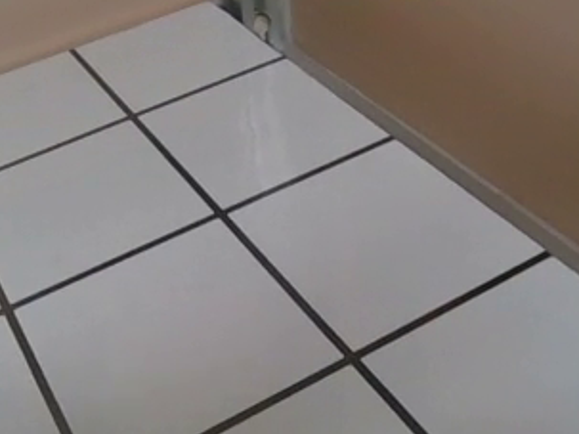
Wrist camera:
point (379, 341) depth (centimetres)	27.5
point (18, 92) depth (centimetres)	43.7
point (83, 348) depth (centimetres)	28.0
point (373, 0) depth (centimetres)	43.9
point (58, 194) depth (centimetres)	35.7
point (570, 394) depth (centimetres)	25.1
